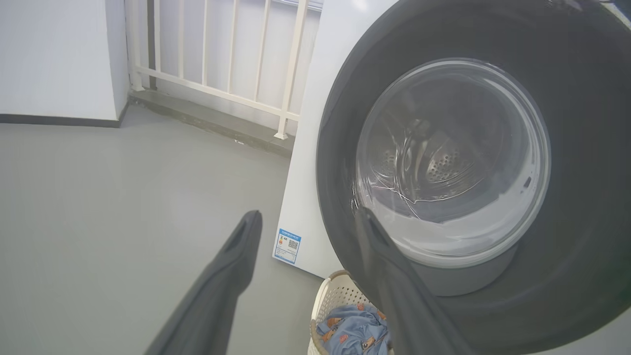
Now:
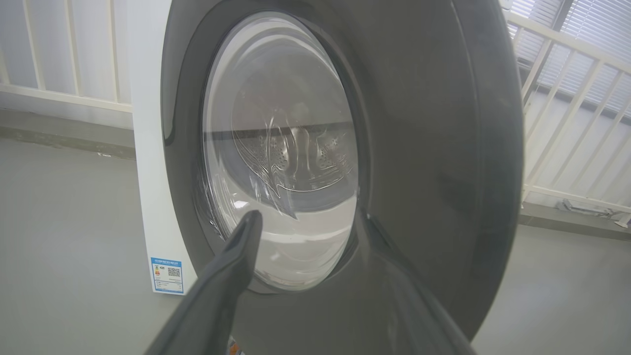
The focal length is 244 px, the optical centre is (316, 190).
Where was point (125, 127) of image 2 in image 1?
[255, 122]
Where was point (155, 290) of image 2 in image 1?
[273, 255]
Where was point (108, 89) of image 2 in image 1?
[250, 90]
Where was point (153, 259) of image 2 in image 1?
[280, 230]
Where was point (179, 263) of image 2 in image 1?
[299, 238]
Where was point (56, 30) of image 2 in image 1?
[222, 40]
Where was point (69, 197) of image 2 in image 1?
[215, 170]
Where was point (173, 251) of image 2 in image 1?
[299, 228]
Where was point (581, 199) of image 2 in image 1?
out of view
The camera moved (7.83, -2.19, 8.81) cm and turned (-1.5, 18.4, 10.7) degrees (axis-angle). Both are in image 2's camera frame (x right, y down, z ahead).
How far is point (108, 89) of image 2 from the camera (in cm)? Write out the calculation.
Match in image 1: (250, 90)
Lens distortion: too large to triangulate
Depth by eye ≈ 118.5 cm
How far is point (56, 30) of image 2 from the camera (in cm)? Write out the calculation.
Match in image 1: (222, 40)
Lens distortion: too large to triangulate
Depth by eye ≈ 104.5 cm
